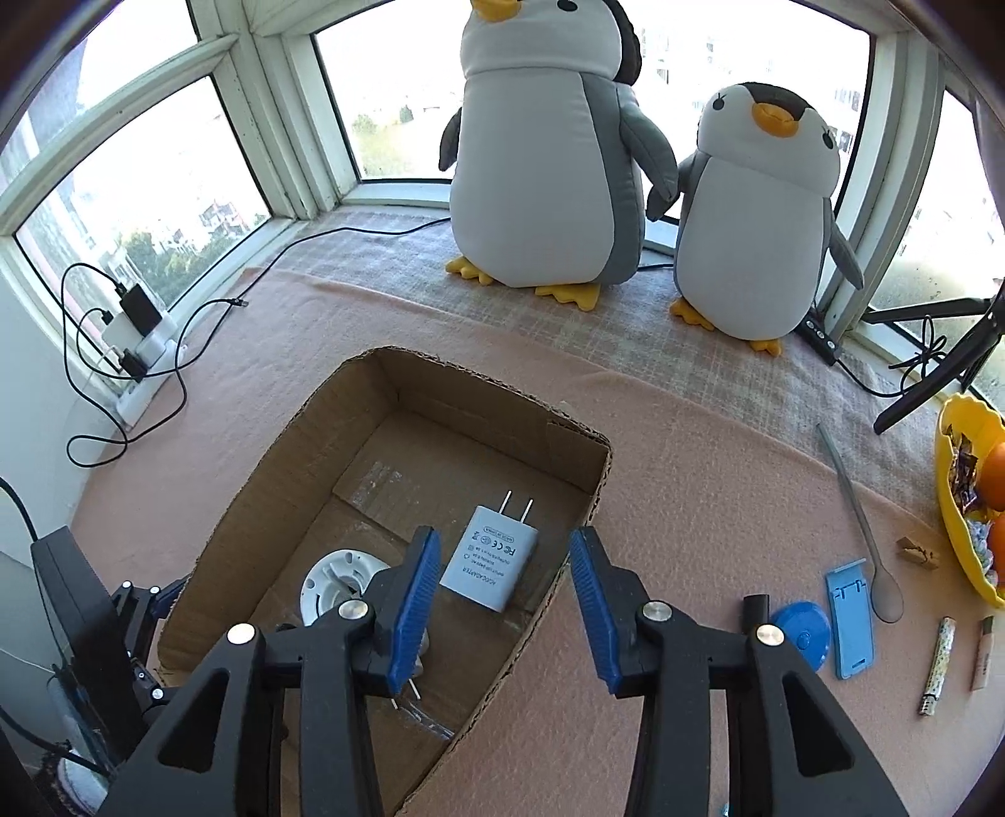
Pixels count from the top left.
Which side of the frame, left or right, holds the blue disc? Right.
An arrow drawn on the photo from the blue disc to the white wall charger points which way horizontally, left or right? Left.
